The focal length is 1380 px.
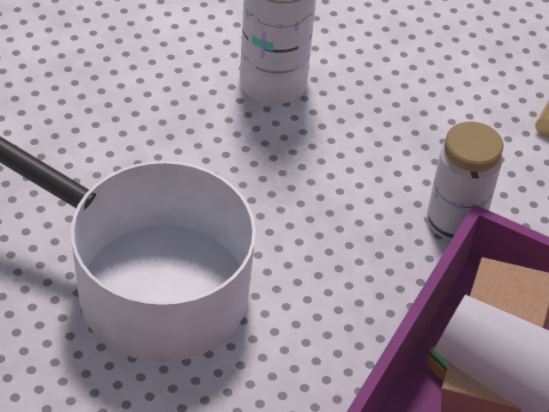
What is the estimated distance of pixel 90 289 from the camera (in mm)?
1249

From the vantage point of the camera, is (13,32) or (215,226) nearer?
(215,226)

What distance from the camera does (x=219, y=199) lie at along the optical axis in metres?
1.34

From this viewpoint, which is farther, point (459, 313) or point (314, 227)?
point (314, 227)

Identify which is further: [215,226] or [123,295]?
[215,226]

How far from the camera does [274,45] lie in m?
1.45

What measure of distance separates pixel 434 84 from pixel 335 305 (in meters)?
0.33

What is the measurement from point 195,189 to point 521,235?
1.043ft

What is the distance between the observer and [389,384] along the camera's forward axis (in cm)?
126.7

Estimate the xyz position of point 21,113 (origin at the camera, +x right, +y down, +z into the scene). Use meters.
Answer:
(-0.272, -0.099, 1.485)

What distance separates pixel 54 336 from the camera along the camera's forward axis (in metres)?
1.30

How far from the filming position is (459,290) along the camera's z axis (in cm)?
136.0

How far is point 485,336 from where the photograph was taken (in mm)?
1172

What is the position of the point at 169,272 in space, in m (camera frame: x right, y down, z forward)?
(-0.103, 0.065, 1.353)

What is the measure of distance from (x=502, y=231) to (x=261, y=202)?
0.25 metres

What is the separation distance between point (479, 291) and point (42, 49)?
596mm

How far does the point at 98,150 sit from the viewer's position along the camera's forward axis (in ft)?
4.78
